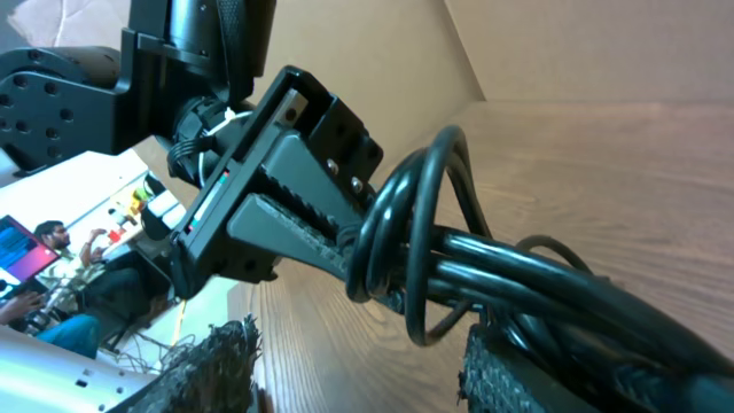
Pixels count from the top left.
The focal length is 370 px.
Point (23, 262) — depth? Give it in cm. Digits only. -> 239.8
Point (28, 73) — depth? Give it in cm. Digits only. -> 18.2
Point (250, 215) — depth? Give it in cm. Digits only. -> 14.7
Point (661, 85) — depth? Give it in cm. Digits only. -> 55.7
